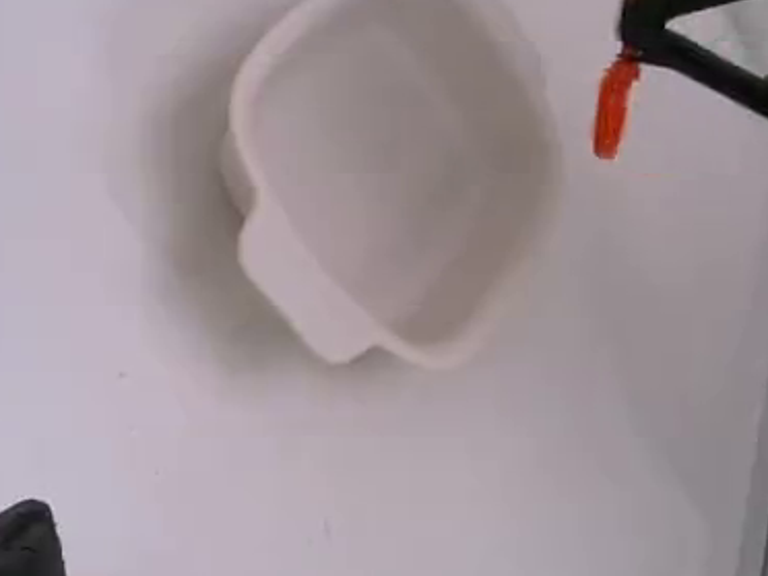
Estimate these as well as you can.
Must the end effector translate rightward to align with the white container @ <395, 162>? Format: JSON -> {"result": false}
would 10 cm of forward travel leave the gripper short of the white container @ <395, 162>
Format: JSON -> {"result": true}
